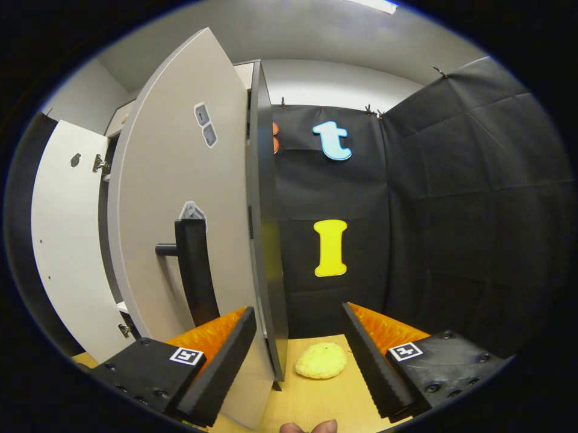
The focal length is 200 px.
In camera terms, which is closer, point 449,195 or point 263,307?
point 263,307

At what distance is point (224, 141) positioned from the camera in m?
0.248

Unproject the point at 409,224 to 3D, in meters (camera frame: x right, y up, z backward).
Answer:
(0.614, -0.044, -0.855)

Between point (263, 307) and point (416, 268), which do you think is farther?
point (416, 268)

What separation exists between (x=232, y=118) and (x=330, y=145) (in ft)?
2.685

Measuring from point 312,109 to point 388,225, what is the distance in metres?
0.915

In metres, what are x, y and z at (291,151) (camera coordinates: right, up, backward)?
(0.013, 0.382, -0.957)

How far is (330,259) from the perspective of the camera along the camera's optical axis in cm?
93.7

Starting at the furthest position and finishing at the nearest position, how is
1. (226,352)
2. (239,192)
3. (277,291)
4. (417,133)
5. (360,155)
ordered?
(360,155), (417,133), (277,291), (239,192), (226,352)

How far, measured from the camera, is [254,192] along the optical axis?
1.083ft

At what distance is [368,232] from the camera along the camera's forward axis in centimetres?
98.0

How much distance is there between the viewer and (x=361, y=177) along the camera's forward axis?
1003 mm

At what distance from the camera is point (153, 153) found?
114mm

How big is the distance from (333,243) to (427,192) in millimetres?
556

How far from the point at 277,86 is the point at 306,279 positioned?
152.5 centimetres

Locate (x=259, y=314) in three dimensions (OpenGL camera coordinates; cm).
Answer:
(-5.7, -21.5, -32.7)

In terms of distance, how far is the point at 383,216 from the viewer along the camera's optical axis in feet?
3.280

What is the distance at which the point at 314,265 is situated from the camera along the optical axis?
0.923 metres

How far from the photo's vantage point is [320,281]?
919mm

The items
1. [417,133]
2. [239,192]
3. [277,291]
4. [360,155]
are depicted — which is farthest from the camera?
[360,155]

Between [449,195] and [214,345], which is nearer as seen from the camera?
[214,345]

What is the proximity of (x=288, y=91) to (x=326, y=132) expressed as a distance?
1.992ft

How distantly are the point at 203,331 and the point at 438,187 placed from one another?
0.951m
